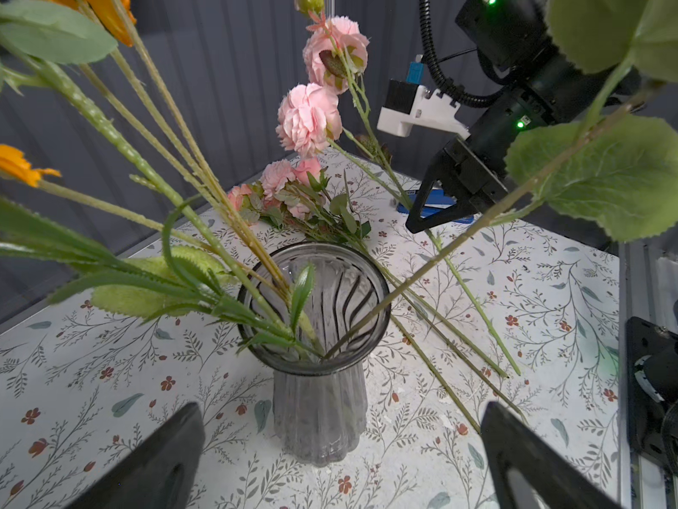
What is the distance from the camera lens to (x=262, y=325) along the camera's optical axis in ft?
0.549

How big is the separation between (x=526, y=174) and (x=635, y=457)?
381mm

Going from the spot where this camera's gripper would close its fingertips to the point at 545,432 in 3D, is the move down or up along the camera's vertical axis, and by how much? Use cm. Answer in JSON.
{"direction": "down", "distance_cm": 14.1}

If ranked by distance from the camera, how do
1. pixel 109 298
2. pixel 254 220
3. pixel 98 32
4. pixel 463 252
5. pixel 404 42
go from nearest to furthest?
pixel 98 32 < pixel 109 298 < pixel 463 252 < pixel 254 220 < pixel 404 42

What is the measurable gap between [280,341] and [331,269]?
2.53 inches

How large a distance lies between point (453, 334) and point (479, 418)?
10.5 centimetres

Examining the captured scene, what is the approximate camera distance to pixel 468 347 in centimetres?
39.3

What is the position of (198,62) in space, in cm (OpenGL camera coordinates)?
(-24.2, 31.1, -49.4)

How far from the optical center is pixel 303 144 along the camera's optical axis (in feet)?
1.012

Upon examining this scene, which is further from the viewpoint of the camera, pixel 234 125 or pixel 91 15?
pixel 234 125

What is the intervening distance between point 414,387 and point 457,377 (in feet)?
0.192

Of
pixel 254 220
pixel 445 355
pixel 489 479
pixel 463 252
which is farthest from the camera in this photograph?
pixel 254 220

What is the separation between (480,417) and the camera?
0.334 m

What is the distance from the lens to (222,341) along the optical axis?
39.2 centimetres

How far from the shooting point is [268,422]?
326mm

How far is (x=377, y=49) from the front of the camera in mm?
641

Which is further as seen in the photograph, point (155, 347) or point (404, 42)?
point (404, 42)

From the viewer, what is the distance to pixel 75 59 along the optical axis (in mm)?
114

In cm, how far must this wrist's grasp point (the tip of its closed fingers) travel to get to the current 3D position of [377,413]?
27.4

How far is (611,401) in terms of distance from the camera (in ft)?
1.145

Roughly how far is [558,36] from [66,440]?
1.673ft

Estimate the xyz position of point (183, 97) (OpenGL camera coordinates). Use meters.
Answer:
(-0.271, 0.257, -0.499)

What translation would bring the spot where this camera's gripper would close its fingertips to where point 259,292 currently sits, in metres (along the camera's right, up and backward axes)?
(-0.052, 0.027, -0.088)

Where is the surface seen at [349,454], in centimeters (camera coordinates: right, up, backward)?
(1.2, -20.2, -30.8)

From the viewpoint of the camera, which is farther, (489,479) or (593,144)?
(489,479)

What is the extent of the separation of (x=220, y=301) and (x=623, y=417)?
47.3 centimetres

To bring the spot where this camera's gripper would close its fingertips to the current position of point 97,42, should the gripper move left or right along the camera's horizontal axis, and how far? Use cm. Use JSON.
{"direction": "left", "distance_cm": 9.8}
